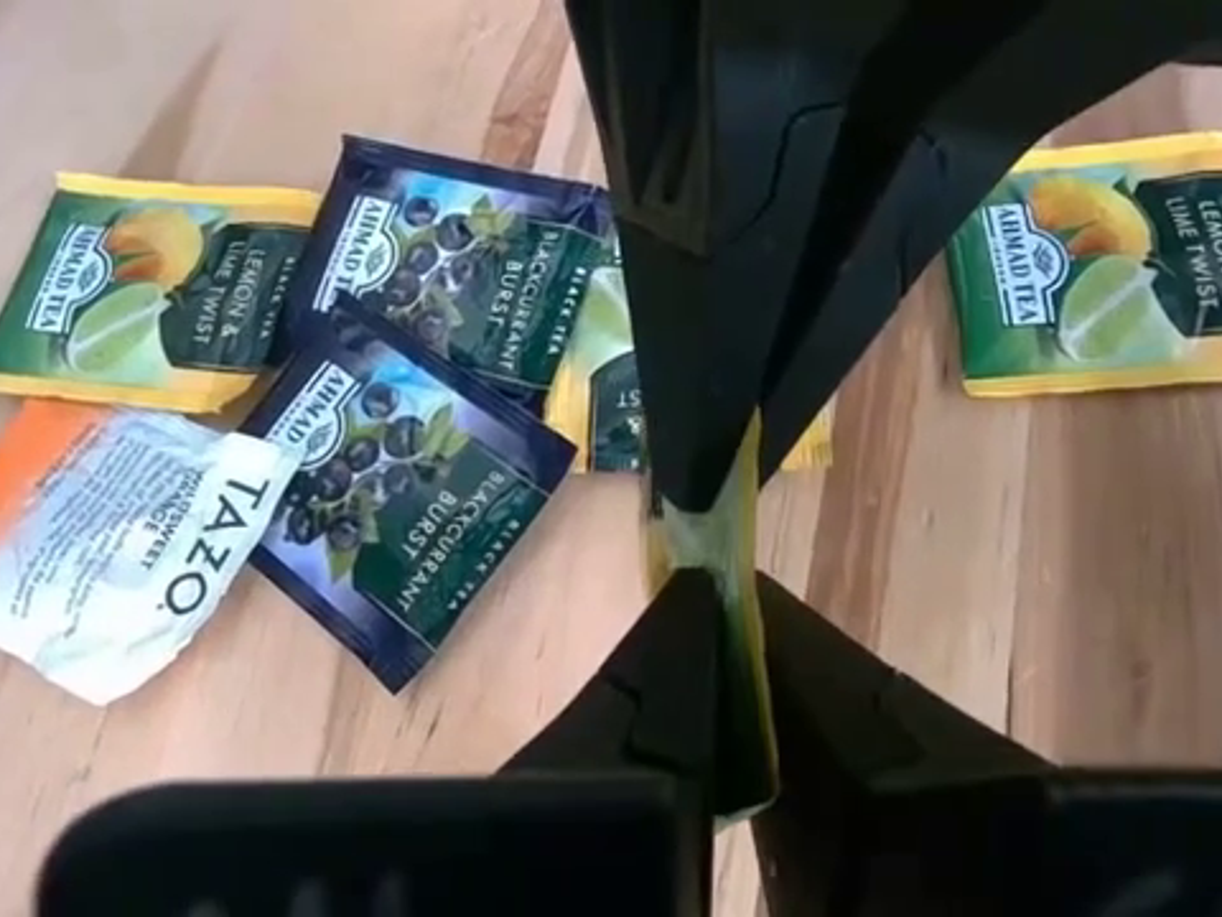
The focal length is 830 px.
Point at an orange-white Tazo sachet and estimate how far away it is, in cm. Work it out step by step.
Position in the image: (80, 559)
Endpoints: (24, 659), (149, 414)
Size in the image = √((149 − 24)² + (659 − 414)²) = 275 px
Physical size ≈ 6.1 cm
Depth = focal length × physical size ÷ size in the image = 830 × 6.1 ÷ 275 = 18.4 cm
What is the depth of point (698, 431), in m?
0.100
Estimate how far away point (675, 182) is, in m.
0.090
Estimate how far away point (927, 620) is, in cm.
17.9
